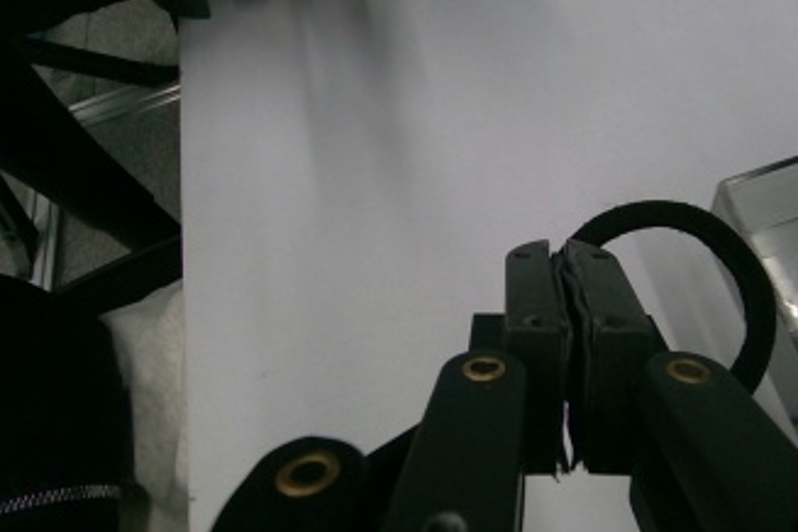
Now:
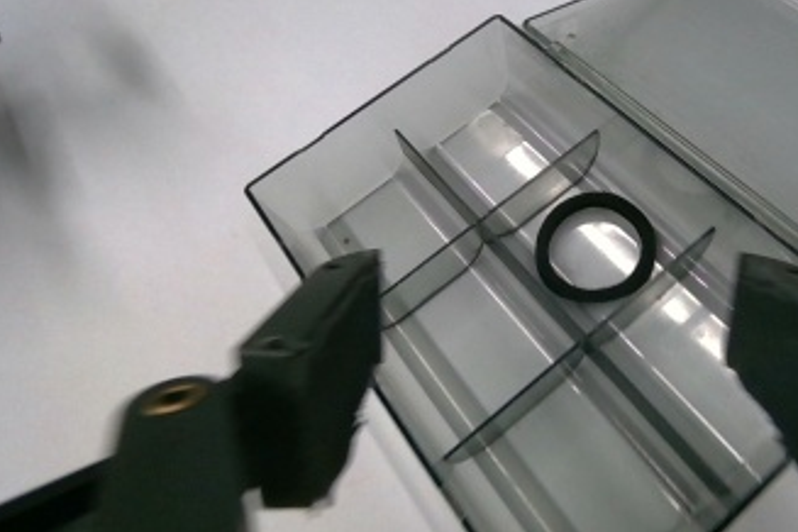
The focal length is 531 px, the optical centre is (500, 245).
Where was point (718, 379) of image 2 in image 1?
out of view
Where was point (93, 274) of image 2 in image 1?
[429, 188]
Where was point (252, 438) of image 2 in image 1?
on the gripper
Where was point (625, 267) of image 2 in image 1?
out of view
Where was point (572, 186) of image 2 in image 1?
out of view
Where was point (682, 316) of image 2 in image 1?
out of view
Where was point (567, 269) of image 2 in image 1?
out of view
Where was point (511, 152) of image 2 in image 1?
out of view
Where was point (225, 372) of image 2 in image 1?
hidden
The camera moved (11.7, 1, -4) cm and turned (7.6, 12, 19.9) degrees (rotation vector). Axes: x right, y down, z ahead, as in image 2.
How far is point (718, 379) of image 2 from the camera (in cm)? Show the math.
Same point in image 1: out of view, so can't triangulate
Depth by eye ~ 17.9 cm
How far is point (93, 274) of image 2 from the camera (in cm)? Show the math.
Same point in image 1: (429, 188)
Lens distortion: small
Without the rotation = (429, 188) rotated by (-7.6, -12, -19.9) degrees = (309, 305)
Disparity in x = 309 - 93 = 216 px
Pixels from centre = 309 - 500 = -191 px
Depth = (focal length * move right - pixels from centre * move ahead) / disparity = (531 * 11.7 - (-191) * (-4)) / 216 = (6212.7 - 764) / 216 = 5448.7 / 216 = 25.2 cm
